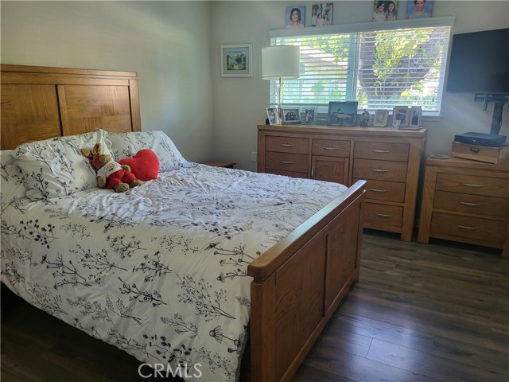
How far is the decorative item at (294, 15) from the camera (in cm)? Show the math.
Edges: (295, 7), (295, 28)
Physical size ≈ 22.8 cm
Size in pixels = 28 - 7 = 21 px
Focal length ≈ 380 px
Distance = focal length * physical size / size in pixels = 380 * 22.8 / 21 = 412.6 cm
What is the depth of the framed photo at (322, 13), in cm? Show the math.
Edges: (322, 3), (322, 26)
Physical size ≈ 24.1 cm
Size in pixels = 26 - 3 = 23 px
Distance = focal length * physical size / size in pixels = 380 * 24.1 / 23 = 398.2 cm
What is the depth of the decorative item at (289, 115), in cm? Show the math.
Edges: (281, 116), (300, 116)
Physical size ≈ 21.1 cm
Size in pixels = 300 - 281 = 19 px
Distance = focal length * physical size / size in pixels = 380 * 21.1 / 19 = 422.0 cm
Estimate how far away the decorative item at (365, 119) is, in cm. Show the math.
Edges: (365, 109), (364, 127)
Physical size ≈ 17.5 cm
Size in pixels = sqrt((365 - 364)^2 + (127 - 109)^2) = 18 px
Distance = focal length * physical size / size in pixels = 380 * 17.5 / 18 = 369.4 cm
